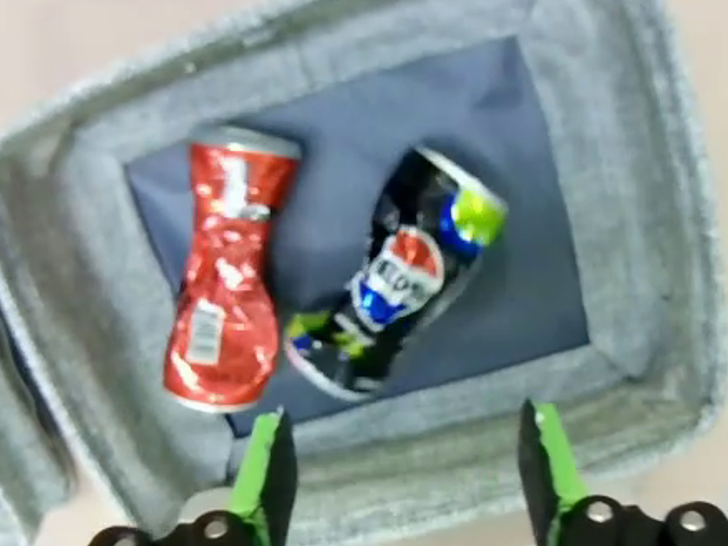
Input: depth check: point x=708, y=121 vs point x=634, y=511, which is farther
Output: Point x=708, y=121 is the farther one.
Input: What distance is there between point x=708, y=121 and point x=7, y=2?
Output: Roughly 38.4 cm in a straight line.
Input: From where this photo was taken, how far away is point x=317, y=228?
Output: I'd estimate 29.6 cm.
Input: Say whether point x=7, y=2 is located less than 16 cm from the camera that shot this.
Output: No
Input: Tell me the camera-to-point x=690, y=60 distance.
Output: 26.7 cm, roughly.
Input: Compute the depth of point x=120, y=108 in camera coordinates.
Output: Somewhere near 27.0 cm.
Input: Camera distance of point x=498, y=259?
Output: The depth is 29.4 cm.
